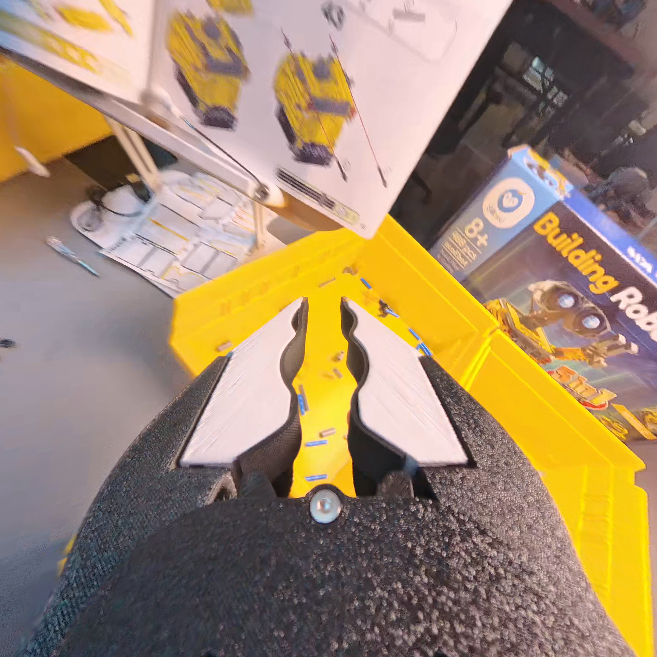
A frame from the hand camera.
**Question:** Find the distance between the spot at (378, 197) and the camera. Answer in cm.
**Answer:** roughly 19.7 cm

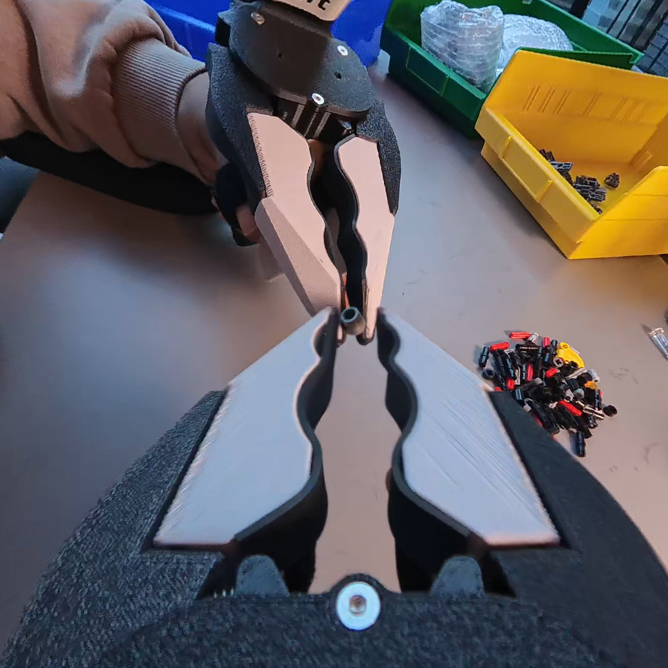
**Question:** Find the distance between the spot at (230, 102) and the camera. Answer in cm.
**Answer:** roughly 17.0 cm

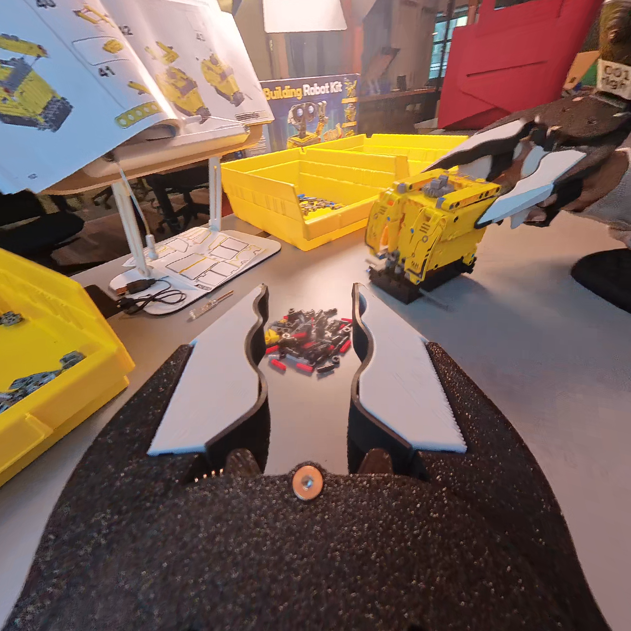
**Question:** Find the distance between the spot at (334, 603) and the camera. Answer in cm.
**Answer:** roughly 3.8 cm

